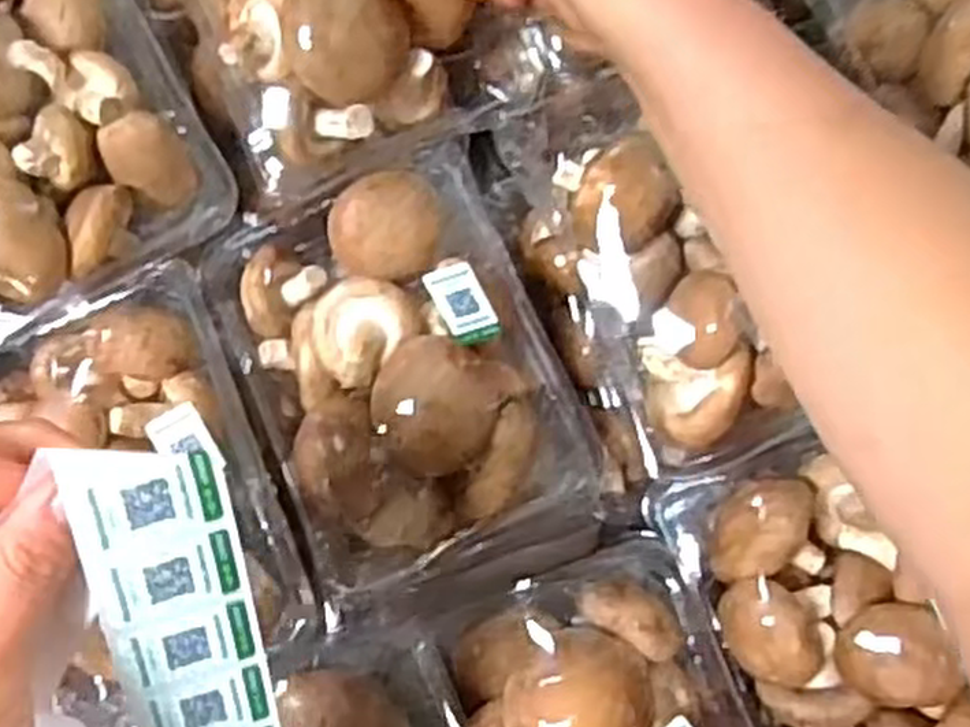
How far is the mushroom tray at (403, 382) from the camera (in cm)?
45.5
